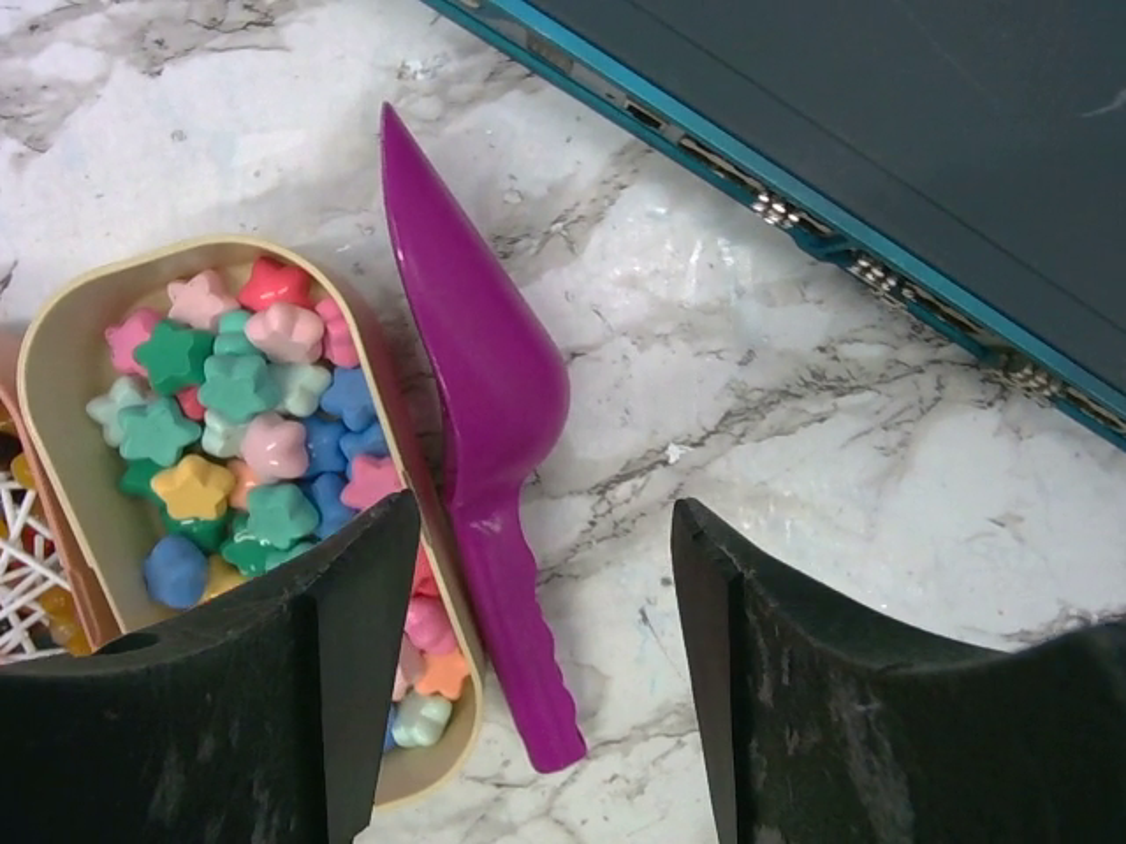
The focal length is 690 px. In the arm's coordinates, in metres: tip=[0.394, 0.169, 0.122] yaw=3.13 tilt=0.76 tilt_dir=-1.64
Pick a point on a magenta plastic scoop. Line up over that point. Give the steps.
Magenta plastic scoop: at (495, 359)
Where the gripper would land: (540, 467)
Offset right in the picture ≈ -0.012 m
Offset up in the picture ≈ 0.033 m
Picture right, in the arm's axes = (cos(yaw), sin(yaw)) = (cos(3.13), sin(3.13)) = (-1.000, 0.012)
Picture up, in the arm's axes = (-sin(yaw), cos(yaw)) = (-0.012, -1.000)
Move = offset right · picture right + offset up · picture up = -0.012 · (-1.000, 0.012) + 0.033 · (-0.012, -1.000) = (0.012, -0.033) m
Goal = tip + move = (0.394, 0.169) + (0.012, -0.033) = (0.406, 0.136) m
Distance to move = √(0.012² + (-0.033)²) = 0.035 m
Lined up to begin with (within 0.02 m)? 0.035 ≥ 0.02, so no
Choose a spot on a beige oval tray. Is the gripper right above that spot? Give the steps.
Beige oval tray: at (64, 359)
Where the gripper would land: (540, 467)
Offset right in the picture ≈ -0.147 m
Offset up in the picture ≈ 0.035 m
Picture right, in the arm's axes = (cos(yaw), sin(yaw)) = (cos(3.13), sin(3.13)) = (-1.000, 0.012)
Picture up, in the arm's axes = (-sin(yaw), cos(yaw)) = (-0.012, -1.000)
Move = offset right · picture right + offset up · picture up = -0.147 · (-1.000, 0.012) + 0.035 · (-0.012, -1.000) = (0.147, -0.037) m
Goal = tip + move = (0.394, 0.169) + (0.147, -0.037) = (0.541, 0.132) m
Distance to move = √(0.147² + (-0.037)²) = 0.152 m
Lined up (within 0.02 m)? 0.152 ≥ 0.02, so no
